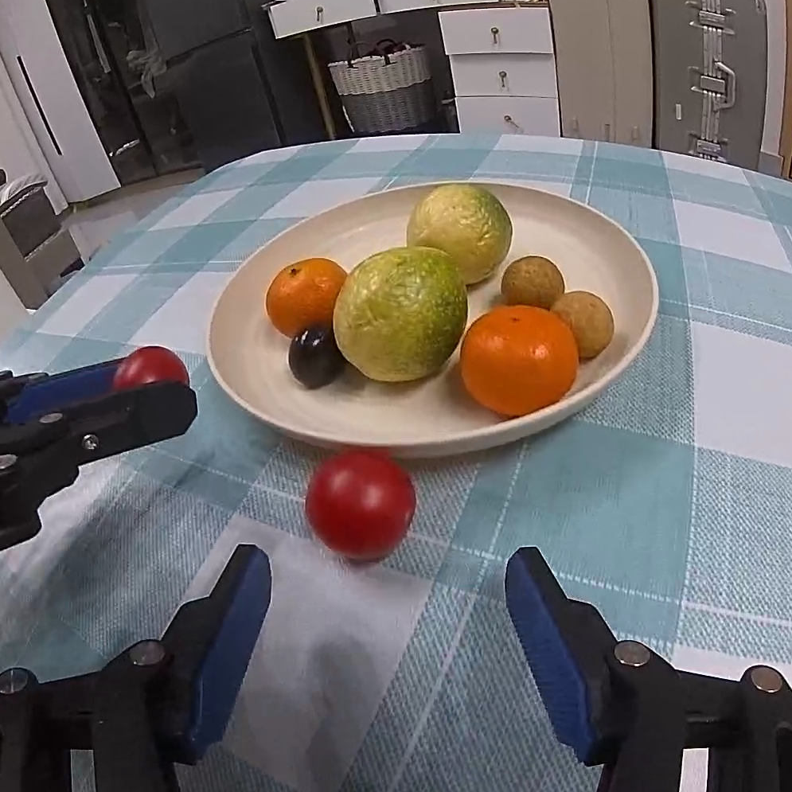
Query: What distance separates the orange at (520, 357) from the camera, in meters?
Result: 0.161
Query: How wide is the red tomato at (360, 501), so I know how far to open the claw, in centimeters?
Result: 3.3
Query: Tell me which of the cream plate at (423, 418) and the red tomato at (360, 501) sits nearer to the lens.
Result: red tomato
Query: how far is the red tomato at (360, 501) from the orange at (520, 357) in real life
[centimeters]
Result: 7.2
